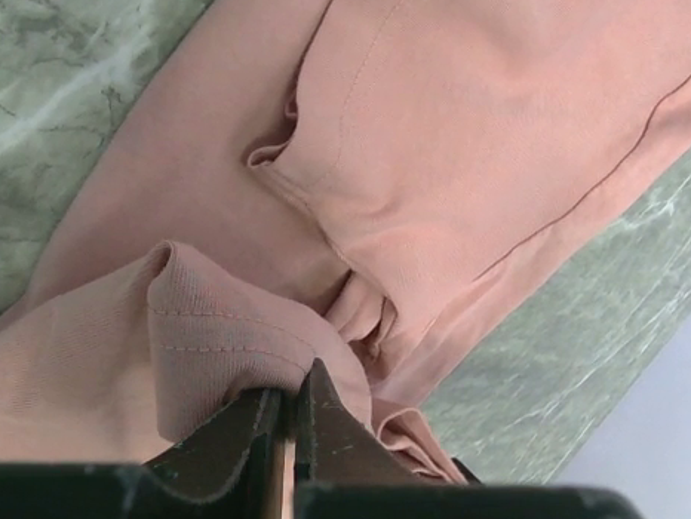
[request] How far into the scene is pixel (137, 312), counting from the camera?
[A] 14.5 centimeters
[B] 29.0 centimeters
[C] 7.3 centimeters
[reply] A
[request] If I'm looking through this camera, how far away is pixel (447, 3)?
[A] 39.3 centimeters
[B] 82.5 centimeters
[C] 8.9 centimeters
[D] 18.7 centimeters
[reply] D
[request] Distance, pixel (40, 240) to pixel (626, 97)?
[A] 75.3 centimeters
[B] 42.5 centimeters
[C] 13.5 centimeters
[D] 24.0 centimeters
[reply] D
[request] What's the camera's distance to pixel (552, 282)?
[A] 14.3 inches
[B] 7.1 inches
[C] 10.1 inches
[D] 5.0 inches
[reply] A
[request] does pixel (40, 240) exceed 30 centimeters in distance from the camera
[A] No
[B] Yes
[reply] A
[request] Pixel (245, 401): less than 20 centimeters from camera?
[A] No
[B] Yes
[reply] B
